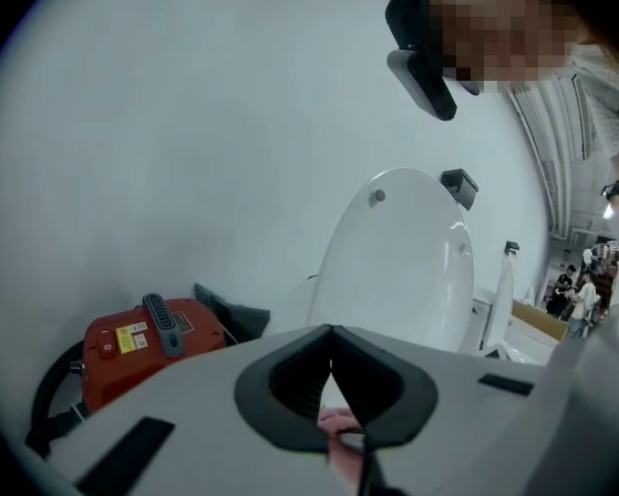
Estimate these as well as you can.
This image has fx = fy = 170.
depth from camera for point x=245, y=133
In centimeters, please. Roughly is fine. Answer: 44 cm
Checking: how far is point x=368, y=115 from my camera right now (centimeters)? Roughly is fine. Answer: 48 cm
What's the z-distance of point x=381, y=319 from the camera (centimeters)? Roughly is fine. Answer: 20 cm
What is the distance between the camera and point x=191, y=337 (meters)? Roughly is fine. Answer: 0.25 m
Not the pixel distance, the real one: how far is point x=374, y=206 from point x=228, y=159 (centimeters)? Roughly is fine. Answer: 46 cm
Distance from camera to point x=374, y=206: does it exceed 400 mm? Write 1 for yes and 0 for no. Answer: 0
